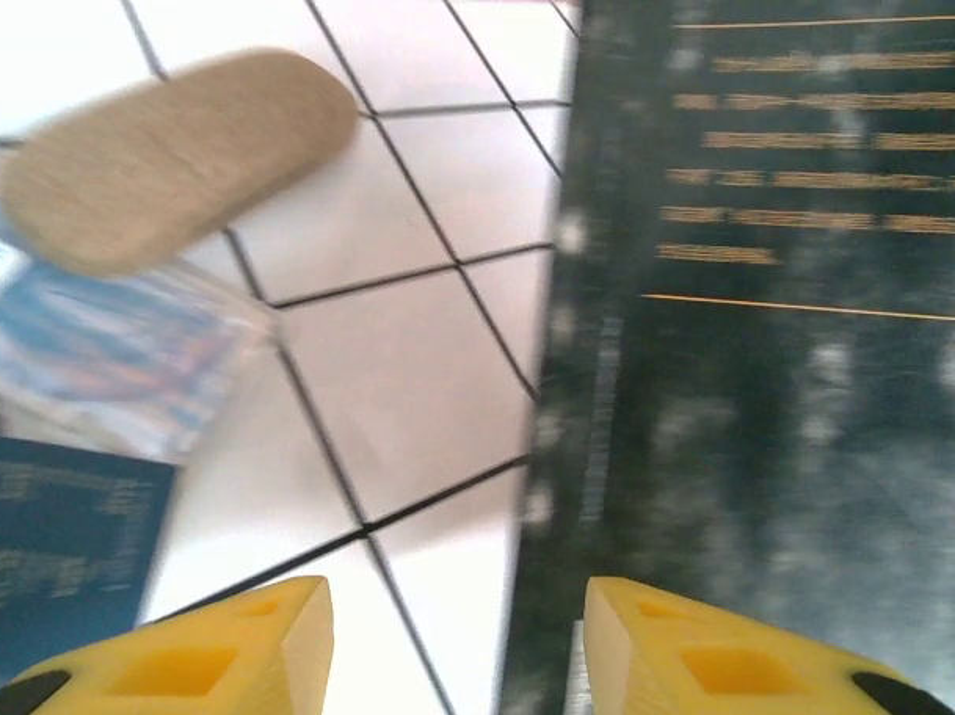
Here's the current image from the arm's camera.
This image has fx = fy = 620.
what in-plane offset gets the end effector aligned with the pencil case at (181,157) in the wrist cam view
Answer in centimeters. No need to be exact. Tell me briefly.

Correction is 10 centimeters left and 4 centimeters up.

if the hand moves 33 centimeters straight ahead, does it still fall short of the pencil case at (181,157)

No.

